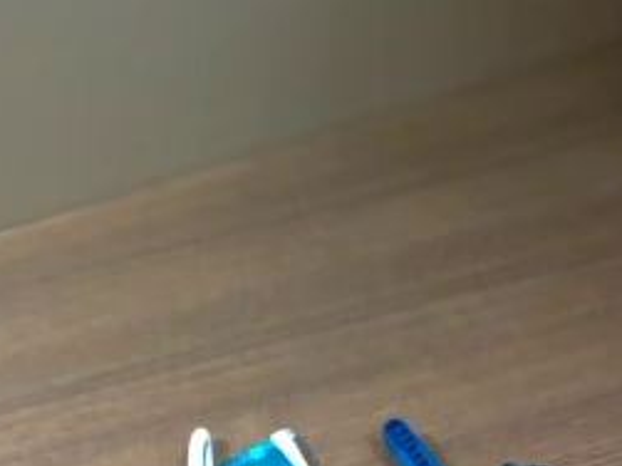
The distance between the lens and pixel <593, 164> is 523 mm.
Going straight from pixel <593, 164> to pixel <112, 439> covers 327 mm.
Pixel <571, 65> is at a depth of 662 mm.
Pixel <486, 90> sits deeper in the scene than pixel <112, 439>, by 278 mm.
